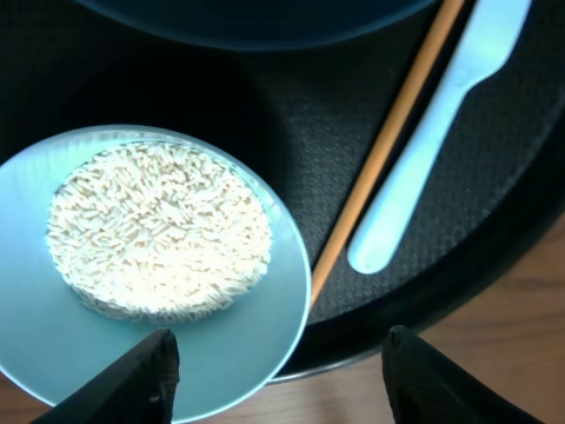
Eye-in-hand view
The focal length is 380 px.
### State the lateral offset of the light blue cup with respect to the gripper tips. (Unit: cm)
9.3 centimetres to the left

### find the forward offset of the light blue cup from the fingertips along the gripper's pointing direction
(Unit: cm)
4.3 centimetres

